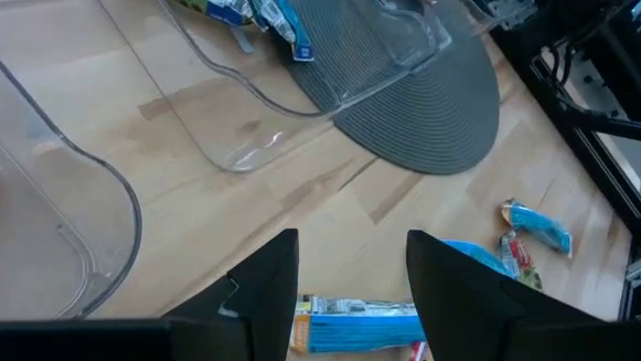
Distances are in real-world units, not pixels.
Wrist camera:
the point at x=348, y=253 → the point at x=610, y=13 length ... 508 millimetres
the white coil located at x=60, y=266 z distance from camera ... white coil not found
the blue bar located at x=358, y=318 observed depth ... 247 millimetres
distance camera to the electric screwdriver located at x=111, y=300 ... electric screwdriver not found
